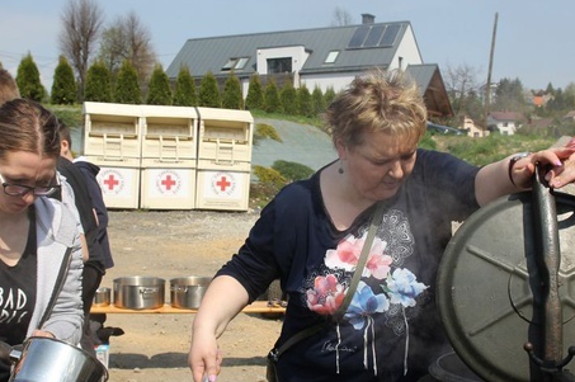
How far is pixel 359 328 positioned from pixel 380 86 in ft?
2.33

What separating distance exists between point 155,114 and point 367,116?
1548 cm

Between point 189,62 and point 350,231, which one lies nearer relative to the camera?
point 350,231

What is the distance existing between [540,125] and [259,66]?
2224cm

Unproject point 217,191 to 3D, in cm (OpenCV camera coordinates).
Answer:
(-155, 0, 1793)

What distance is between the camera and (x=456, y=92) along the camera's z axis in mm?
57422

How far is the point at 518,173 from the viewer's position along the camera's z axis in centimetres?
204

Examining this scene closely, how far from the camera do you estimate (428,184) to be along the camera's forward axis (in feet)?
8.16

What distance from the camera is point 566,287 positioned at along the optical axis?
1865mm

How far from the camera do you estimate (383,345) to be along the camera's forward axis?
7.79ft

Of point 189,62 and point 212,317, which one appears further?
point 189,62

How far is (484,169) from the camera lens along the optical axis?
7.58 ft

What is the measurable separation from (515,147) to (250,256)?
2888 cm

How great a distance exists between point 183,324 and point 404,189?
6.29 meters

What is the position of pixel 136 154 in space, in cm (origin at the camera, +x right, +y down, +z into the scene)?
(-325, -79, 1740)

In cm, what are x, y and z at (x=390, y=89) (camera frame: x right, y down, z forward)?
(30, -30, 237)

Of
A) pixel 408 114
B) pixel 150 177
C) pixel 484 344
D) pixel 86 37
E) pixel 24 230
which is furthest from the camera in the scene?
pixel 86 37

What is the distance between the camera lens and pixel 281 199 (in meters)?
2.54

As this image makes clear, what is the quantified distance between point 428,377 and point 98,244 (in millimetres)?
2998

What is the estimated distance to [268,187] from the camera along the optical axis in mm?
20100

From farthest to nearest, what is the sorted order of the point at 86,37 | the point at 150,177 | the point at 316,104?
the point at 86,37 > the point at 316,104 > the point at 150,177

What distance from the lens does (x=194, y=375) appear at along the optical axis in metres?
2.48

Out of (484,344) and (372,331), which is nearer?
(484,344)
